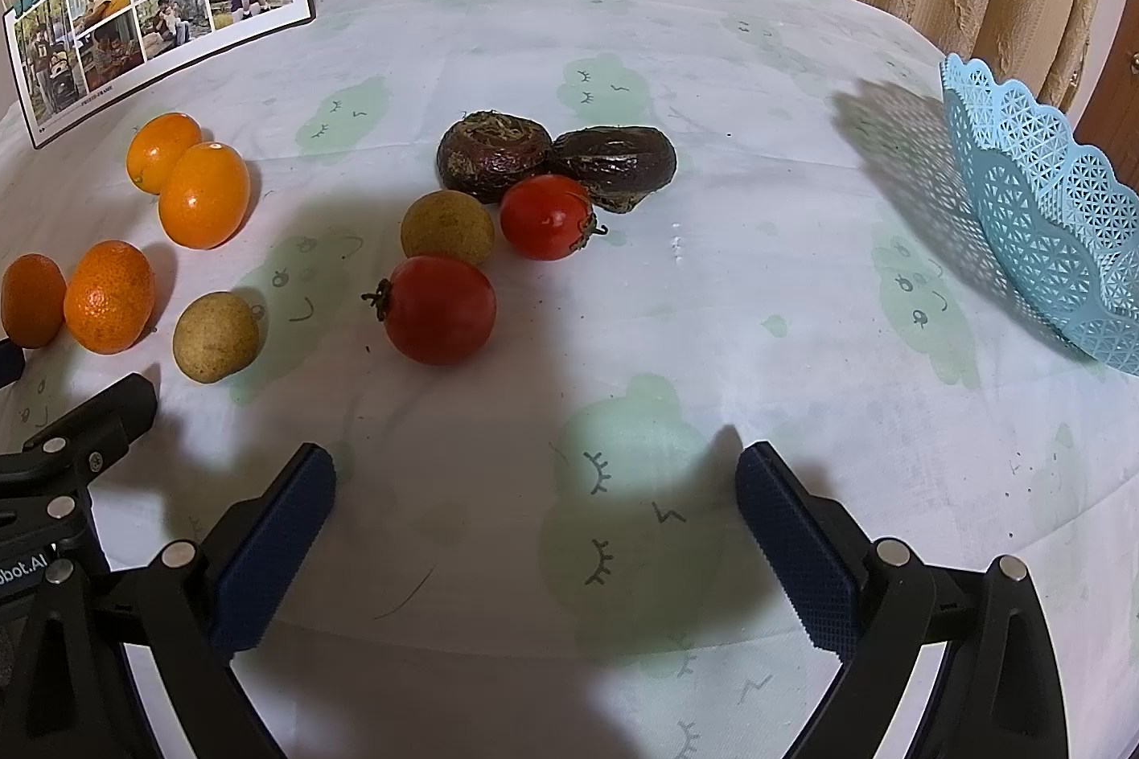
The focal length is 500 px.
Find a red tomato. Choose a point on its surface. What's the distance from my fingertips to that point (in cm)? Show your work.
Where the fingertips would meet: at (533, 448), depth ≈ 12.9 cm
Red tomato: at (435, 305), depth ≈ 11.7 cm
Forward = object depth - fingertip depth = 11.7 - 12.9 = -1.2 cm
Right of the fingertips ≈ -2.4 cm
Down from the fingertips ≈ -3.8 cm
Distance = √(forward² + right² + down²) = √((-1.2)² + (-2.4)² + (-3.8)²) = 4.7 cm
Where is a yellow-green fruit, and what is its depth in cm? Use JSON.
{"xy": [444, 221], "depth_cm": 13.5}
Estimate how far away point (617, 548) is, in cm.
10.1
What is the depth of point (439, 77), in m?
0.23
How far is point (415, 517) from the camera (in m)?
0.11
